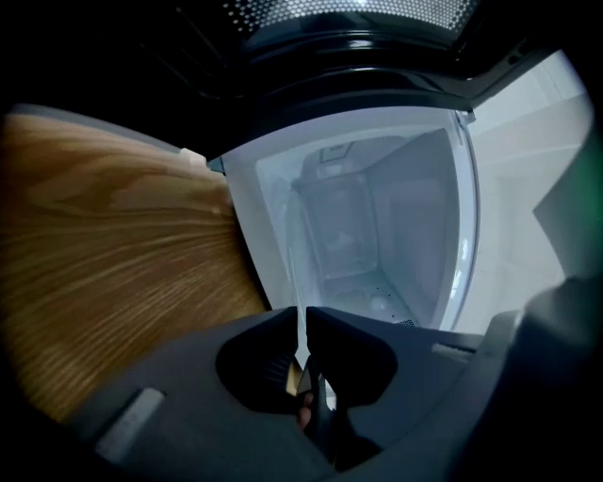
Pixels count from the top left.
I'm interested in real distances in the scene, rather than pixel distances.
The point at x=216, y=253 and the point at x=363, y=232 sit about 324 mm from each other.
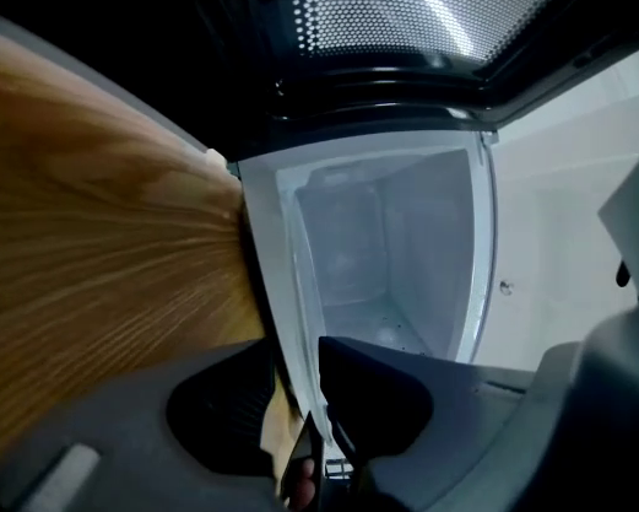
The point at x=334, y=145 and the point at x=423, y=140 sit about 68 mm from each other.
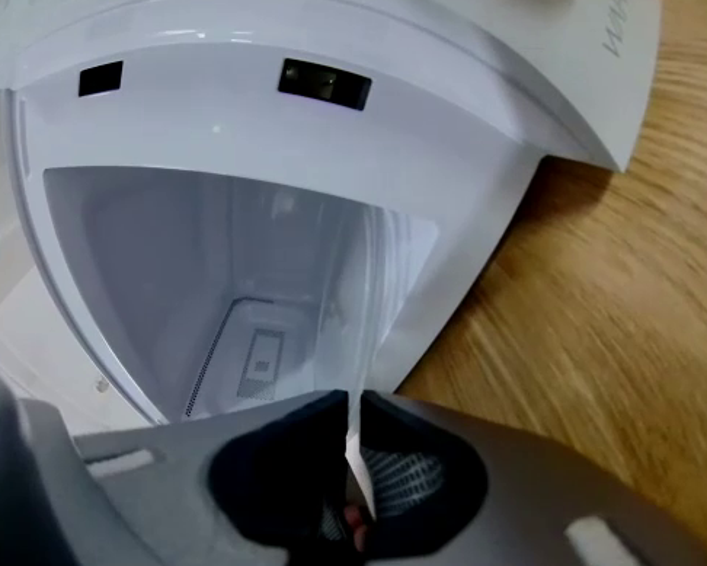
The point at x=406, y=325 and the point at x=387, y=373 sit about 41 mm from each other.
